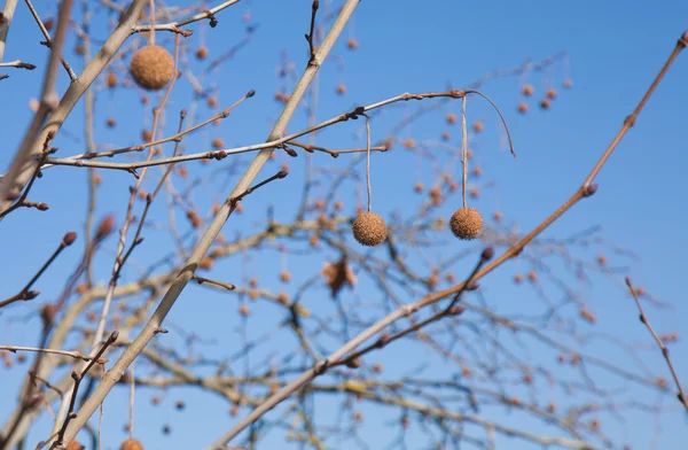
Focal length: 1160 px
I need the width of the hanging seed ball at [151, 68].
31 mm.
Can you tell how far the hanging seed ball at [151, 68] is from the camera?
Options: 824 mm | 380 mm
824 mm
